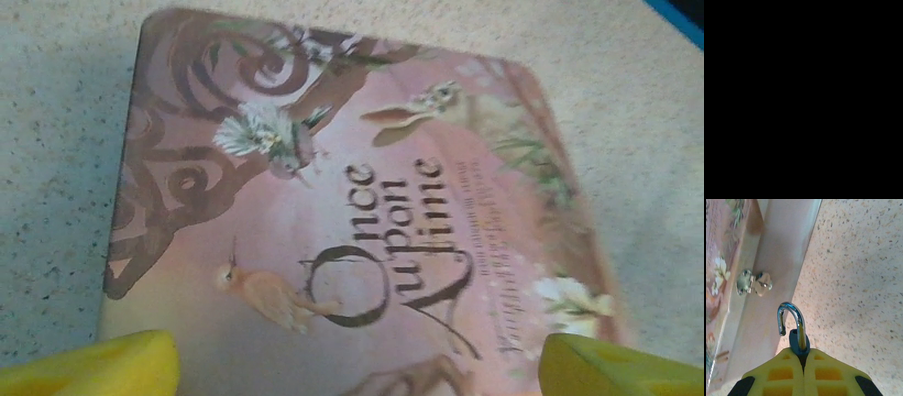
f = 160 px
Q: Compare the depth of the surface at (x=847, y=350) and the padlock near (x=798, y=343); which is closer to the camera? Answer in a sentence.
A: Of the surface at (x=847, y=350) and the padlock near (x=798, y=343), nearest the camera position is the padlock near (x=798, y=343).
Q: Which is the more distant of the surface at (x=775, y=367) and the surface at (x=800, y=255)? Answer in a sentence.
A: In this photo, of the surface at (x=775, y=367) and the surface at (x=800, y=255), the more distant one is the surface at (x=800, y=255).
Q: I want to know how far the surface at (x=732, y=305) is from the camera. Answer in a sentence.
A: Measured from the camera, the surface at (x=732, y=305) is 0.134 meters away.
Q: Please estimate how far the surface at (x=847, y=350) lies from the padlock near (x=798, y=343). Answer in a sentence.
A: Going straight from the surface at (x=847, y=350) to the padlock near (x=798, y=343) covers 0.089 meters.
Q: Work out how far the surface at (x=775, y=344) is from the camera's viewpoint. Answer in a sentence.
A: The z-distance from the camera to the surface at (x=775, y=344) is 0.209 meters.
